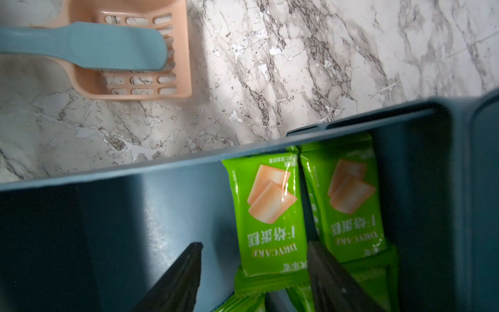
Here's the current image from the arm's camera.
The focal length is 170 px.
### Is the green cookie packet at (333,169) positioned to the left or right of the gripper in this frame? Answer in a sentence.
In the photo, the green cookie packet at (333,169) is found to the right of the gripper.

### How far are the tips of the gripper jaws from the peach plastic dustpan? I need it in millimeters. Answer in a sentence.
The separation between the fingertips and the peach plastic dustpan measures 210 millimeters.

### Gripper vs the green cookie packet at (333,169) in the camera picture: move up or move down to point straight at it? Answer in a sentence.
In the camera picture, the jaws need to travel toward the green cookie packet at (333,169) by going up.

